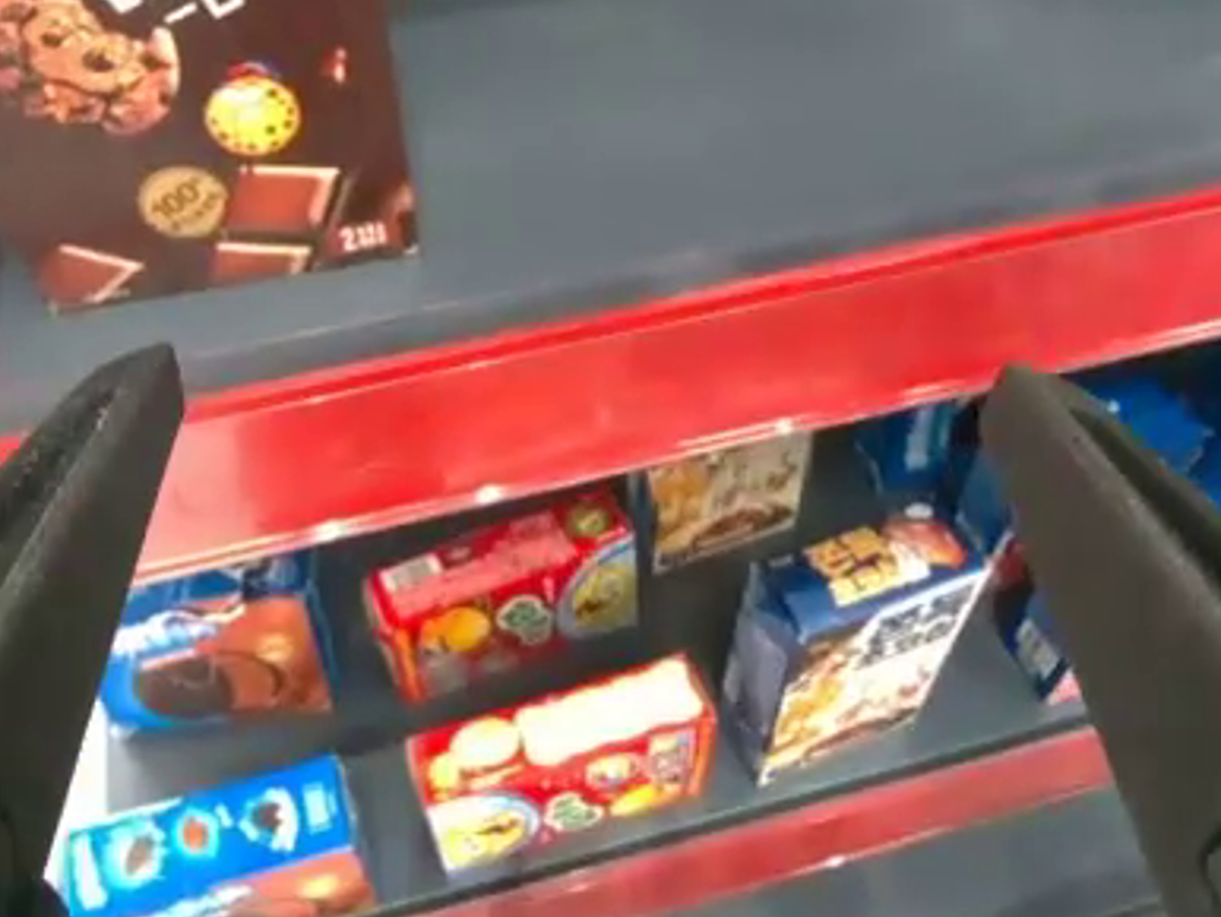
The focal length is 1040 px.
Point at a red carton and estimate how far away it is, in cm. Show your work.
Location: (580, 757)
Edges: (424, 808), (714, 719)
Span in pixels = √((714 − 424)² + (808 − 719)²) = 303 px
Physical span ≈ 14.6 cm
Depth = focal length × physical span ÷ span in pixels = 1040 × 14.6 ÷ 303 = 50.1 cm
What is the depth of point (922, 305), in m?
0.245
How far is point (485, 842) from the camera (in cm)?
51.2
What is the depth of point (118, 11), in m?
0.189
